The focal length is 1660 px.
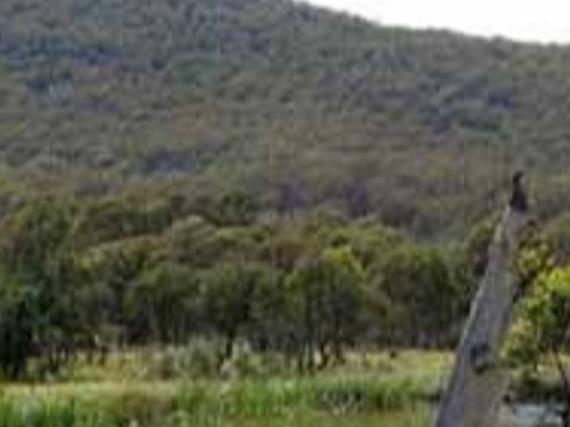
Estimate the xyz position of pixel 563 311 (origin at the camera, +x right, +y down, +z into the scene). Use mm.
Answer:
(4116, 1443, 24457)

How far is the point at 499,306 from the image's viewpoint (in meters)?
24.5

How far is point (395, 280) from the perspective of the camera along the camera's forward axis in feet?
246

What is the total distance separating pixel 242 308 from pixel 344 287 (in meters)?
7.07

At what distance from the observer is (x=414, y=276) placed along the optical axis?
7439cm

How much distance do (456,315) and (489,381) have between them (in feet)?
171

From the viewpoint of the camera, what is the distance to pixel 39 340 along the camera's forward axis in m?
54.3

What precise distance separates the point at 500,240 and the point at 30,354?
3146 centimetres

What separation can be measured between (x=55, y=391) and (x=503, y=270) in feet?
53.8

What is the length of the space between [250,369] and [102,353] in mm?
17851

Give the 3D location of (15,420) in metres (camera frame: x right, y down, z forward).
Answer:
(-4.74, 3.65, 29.14)

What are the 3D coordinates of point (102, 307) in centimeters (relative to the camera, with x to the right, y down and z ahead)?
(-774, 400, 7042)

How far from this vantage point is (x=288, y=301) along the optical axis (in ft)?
202

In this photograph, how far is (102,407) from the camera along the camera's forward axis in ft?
109

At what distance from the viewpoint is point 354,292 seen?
61.6m

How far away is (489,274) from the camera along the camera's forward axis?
2453 cm

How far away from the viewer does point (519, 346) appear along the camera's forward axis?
2532cm
